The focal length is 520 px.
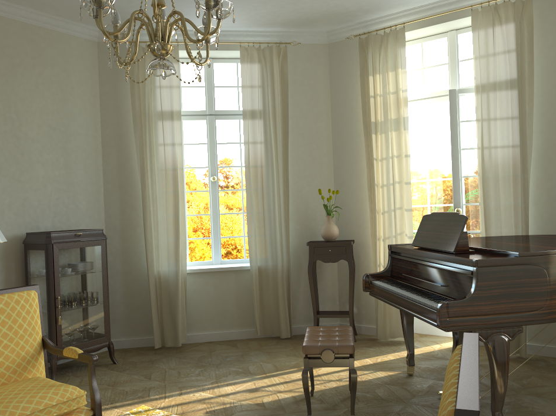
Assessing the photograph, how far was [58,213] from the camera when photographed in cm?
547

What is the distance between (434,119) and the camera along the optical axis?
5890mm

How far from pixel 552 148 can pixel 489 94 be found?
2.55 feet

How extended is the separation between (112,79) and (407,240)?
3754 millimetres

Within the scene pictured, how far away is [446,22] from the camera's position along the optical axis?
5478 millimetres

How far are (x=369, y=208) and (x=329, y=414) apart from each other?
2625 mm

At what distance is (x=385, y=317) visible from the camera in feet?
18.7

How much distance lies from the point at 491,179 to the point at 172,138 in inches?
133

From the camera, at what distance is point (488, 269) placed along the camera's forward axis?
10.4 feet

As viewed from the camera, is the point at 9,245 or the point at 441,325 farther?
the point at 9,245

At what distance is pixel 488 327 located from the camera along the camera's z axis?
3.19 m

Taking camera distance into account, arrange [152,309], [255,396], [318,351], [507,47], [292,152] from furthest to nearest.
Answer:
[292,152]
[152,309]
[507,47]
[255,396]
[318,351]

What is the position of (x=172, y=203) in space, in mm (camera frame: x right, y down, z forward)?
(-1175, -45, 5812)

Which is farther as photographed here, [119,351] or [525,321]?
[119,351]

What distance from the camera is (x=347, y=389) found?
4.27 m

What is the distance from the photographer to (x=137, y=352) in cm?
573

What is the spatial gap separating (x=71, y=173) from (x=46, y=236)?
39.5 inches

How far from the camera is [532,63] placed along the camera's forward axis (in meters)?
4.83

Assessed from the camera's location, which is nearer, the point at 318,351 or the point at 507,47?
the point at 318,351

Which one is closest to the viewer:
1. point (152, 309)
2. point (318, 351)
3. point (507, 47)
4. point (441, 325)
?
point (441, 325)

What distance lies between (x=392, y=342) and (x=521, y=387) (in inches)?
66.4

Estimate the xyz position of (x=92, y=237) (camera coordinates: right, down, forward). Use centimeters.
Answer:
(-183, 30, 516)

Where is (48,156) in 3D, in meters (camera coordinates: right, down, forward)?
(-2.37, -0.53, 5.40)
